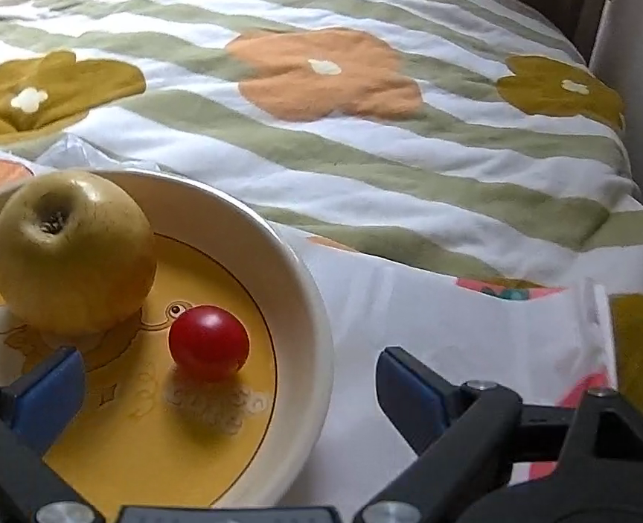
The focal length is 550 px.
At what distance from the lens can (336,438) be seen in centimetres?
22.5

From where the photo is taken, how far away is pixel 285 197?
0.581 meters

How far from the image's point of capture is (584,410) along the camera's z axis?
0.287ft

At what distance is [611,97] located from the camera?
826 millimetres

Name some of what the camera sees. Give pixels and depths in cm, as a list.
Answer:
- bowl (311, 303): 22.7 cm
- pear (75, 251): 19.4 cm
- cherry tomato (208, 342): 21.4 cm

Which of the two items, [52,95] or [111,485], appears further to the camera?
[52,95]

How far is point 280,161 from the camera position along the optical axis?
617mm

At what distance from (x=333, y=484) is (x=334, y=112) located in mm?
558

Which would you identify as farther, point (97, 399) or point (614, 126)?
point (614, 126)

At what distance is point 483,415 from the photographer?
90mm

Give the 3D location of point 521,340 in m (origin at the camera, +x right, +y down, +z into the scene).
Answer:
(0.102, 0.040, 0.267)

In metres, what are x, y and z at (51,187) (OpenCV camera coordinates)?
(-0.106, -0.029, 0.200)

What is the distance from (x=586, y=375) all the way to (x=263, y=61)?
639mm

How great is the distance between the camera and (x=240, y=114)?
65.7cm

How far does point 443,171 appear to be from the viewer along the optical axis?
0.646 meters

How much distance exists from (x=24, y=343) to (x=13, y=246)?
0.052 metres

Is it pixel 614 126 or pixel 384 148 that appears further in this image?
pixel 614 126

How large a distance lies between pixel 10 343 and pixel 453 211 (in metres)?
0.474
